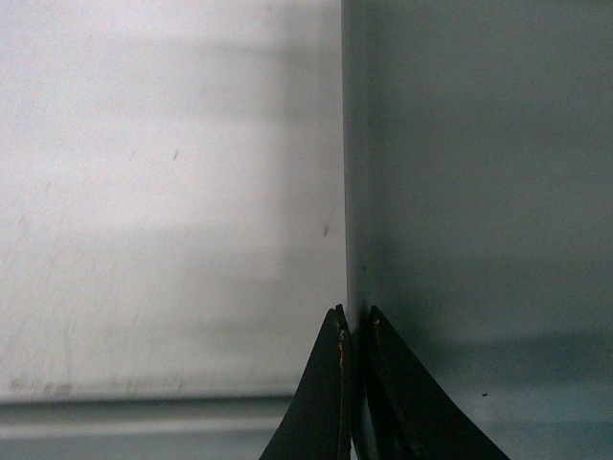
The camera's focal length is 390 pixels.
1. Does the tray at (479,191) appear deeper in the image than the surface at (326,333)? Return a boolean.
True
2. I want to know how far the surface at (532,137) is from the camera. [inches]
4.7
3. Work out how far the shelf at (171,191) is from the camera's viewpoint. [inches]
4.4
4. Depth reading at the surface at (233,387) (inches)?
4.0
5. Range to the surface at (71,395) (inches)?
3.8
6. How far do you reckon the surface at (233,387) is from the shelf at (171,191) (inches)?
2.3
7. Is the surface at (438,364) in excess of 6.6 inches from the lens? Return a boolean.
False
